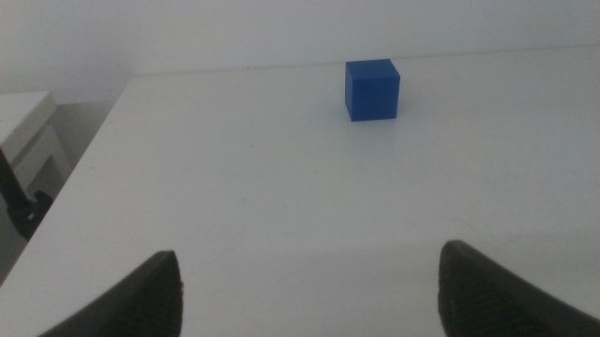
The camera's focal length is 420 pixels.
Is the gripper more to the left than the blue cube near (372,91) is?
Yes

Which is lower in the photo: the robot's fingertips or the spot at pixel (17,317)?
The spot at pixel (17,317)

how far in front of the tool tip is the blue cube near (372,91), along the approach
Approximately 34cm

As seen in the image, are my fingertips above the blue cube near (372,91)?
No

